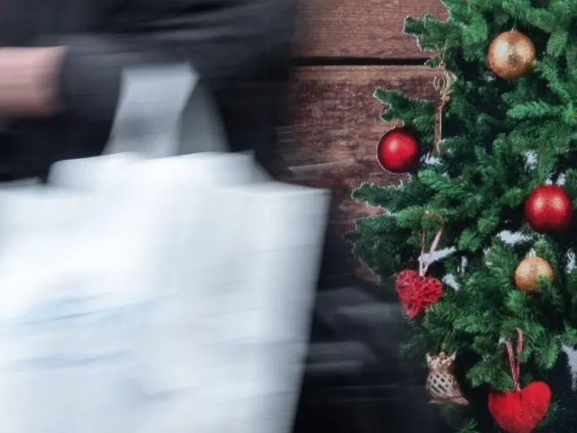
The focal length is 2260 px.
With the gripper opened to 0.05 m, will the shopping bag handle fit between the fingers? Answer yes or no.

no

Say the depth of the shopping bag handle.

2.7 m

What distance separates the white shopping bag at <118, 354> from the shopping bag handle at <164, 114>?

0.3 m

